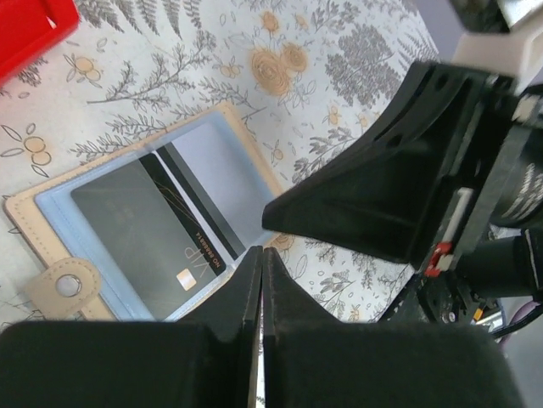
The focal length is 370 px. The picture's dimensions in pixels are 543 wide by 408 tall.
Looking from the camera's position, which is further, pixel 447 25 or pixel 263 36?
pixel 447 25

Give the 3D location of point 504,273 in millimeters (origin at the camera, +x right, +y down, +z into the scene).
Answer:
(234, 70, 365)

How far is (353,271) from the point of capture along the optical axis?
31.7cm

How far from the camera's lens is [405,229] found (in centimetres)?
19.5

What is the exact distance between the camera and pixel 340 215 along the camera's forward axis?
19.9cm

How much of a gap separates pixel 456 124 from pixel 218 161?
5.91 inches

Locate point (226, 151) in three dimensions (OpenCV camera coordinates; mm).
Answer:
(-32, -38, 264)

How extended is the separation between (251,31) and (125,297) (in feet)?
0.801

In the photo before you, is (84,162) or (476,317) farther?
(476,317)

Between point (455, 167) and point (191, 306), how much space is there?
0.163 m

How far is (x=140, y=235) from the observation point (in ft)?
0.682

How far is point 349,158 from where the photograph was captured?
194mm

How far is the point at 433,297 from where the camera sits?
0.363 metres

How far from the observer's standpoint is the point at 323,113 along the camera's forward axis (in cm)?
35.0

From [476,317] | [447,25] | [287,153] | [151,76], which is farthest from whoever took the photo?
[447,25]

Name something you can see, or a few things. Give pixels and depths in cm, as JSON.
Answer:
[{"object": "dark grey card", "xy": [137, 230], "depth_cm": 20.7}, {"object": "pale grey card", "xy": [224, 170], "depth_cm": 25.4}]

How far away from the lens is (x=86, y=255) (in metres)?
0.189

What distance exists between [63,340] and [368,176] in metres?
0.173
